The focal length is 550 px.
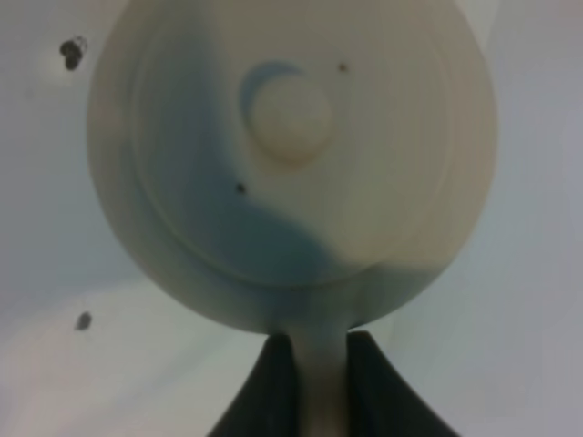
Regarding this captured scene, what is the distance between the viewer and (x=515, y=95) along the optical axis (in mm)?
280

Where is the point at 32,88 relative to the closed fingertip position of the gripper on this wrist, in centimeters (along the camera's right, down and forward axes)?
(-7.8, -6.8, 4.3)

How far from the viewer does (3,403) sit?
0.195 metres

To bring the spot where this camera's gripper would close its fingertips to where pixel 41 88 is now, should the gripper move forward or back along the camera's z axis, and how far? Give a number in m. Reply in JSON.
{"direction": "forward", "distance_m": 0.045}

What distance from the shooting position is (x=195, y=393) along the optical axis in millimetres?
265

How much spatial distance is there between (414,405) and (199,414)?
0.690ft

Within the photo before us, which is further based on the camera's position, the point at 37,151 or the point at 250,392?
the point at 37,151

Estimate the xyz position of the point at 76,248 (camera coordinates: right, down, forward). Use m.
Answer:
(-0.076, 0.010, 0.196)

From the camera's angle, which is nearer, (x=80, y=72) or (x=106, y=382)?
(x=80, y=72)

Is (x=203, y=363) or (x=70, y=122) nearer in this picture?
(x=70, y=122)

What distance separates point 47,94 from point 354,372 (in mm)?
126

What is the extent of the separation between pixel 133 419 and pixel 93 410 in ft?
0.075

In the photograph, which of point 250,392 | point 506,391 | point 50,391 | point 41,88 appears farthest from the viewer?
point 506,391

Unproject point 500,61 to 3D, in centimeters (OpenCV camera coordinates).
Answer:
(10.3, -7.8, 27.8)

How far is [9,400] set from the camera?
0.644 ft

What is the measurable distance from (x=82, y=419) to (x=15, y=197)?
97 millimetres

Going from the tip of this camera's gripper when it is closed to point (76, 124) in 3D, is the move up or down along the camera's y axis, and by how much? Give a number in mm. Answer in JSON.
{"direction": "up", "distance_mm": 60}

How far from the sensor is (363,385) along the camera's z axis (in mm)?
94

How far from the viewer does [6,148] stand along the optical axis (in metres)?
0.165

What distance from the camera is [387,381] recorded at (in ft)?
0.305

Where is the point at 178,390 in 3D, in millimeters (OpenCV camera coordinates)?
(-53, 78, 255)

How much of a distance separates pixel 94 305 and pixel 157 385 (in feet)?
0.184

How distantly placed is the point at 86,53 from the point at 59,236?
6.3 centimetres

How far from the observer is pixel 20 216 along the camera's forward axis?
178 mm

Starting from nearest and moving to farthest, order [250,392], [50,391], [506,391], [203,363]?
[250,392]
[50,391]
[203,363]
[506,391]

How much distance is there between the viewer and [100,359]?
21.7 centimetres

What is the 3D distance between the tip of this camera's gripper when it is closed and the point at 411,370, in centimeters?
27.2
